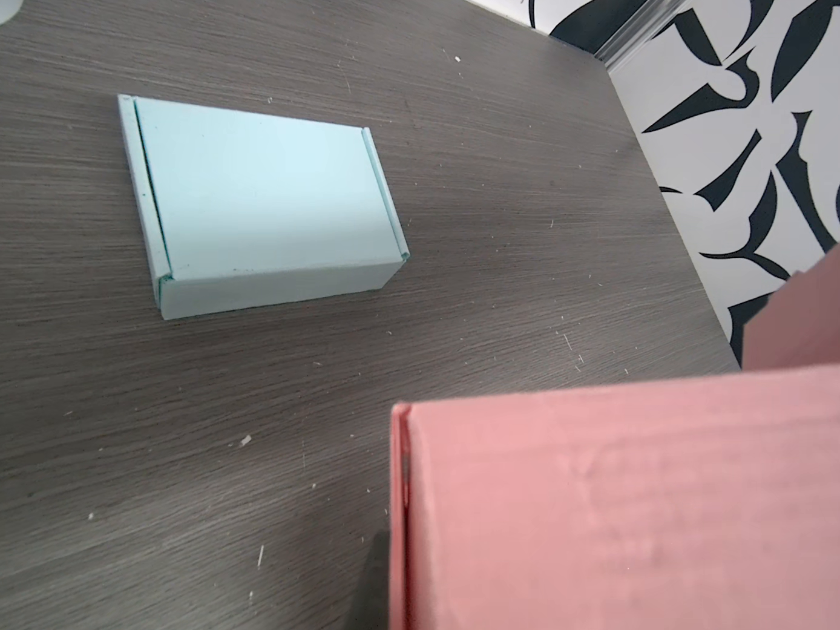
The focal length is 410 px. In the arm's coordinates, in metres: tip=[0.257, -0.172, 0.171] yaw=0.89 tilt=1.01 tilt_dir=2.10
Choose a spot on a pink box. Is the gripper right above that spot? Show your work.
Pink box: at (649, 529)
Spot straight below the gripper: (404, 560)
Error right in the image ≈ 0.010 m
Error up in the image ≈ 0.005 m
Image right, in the arm's axes = (cos(yaw), sin(yaw)) = (cos(0.89), sin(0.89)) = (0.629, 0.777)
Image up, in the arm's axes = (-sin(yaw), cos(yaw)) = (-0.777, 0.629)
Move = error right × image right + error up × image up = 0.010 × (0.629, 0.777) + 0.005 × (-0.777, 0.629) = (0.002, 0.011) m
Target = tip + move = (0.257, -0.172) + (0.002, 0.011) = (0.259, -0.161) m
Distance to move = √(0.002² + 0.011²) = 0.011 m
Lined up (within 0.02 m)? 0.011 < 0.02, so yes
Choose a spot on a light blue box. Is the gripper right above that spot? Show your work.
Light blue box: at (265, 201)
Spot straight below the gripper: (404, 560)
Error right in the image ≈ -0.031 m
Error up in the image ≈ 0.170 m
Image right, in the arm's axes = (cos(yaw), sin(yaw)) = (cos(0.89), sin(0.89)) = (0.629, 0.777)
Image up, in the arm's axes = (-sin(yaw), cos(yaw)) = (-0.777, 0.629)
Move = error right × image right + error up × image up = -0.031 × (0.629, 0.777) + 0.170 × (-0.777, 0.629) = (-0.152, 0.083) m
Target = tip + move = (0.257, -0.172) + (-0.152, 0.083) = (0.105, -0.089) m
Distance to move = √((-0.152)² + 0.083²) = 0.173 m
Lined up (within 0.02 m)? 0.173 ≥ 0.02, so no
